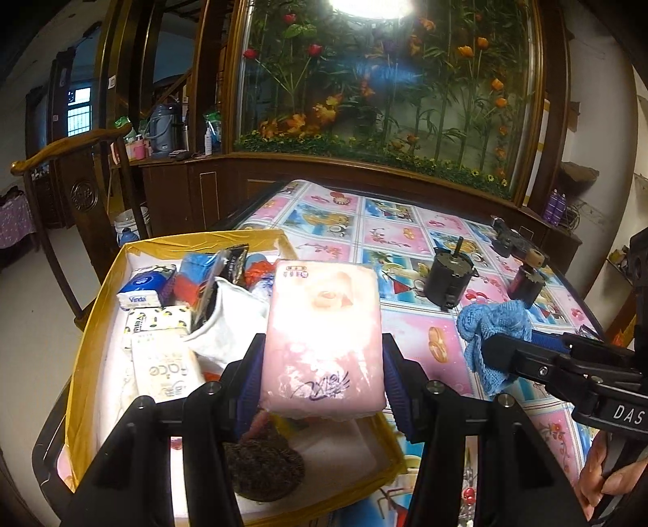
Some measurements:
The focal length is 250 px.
**Distance to pixel <325, 465> exceeds distance to pixel <259, 360> by how much, in cm?**
4.3

**Distance to pixel <217, 144> exceeds distance to the pink tissue pack seen at <322, 333> by how much, in cm?**
117.9

**Distance to pixel <331, 168> exceeds distance to pixel <293, 197> by how much, in cm?**
71.0

**Distance to pixel <386, 130> exceeds distance to pixel <293, 433> by how much, in cm?**
103.1

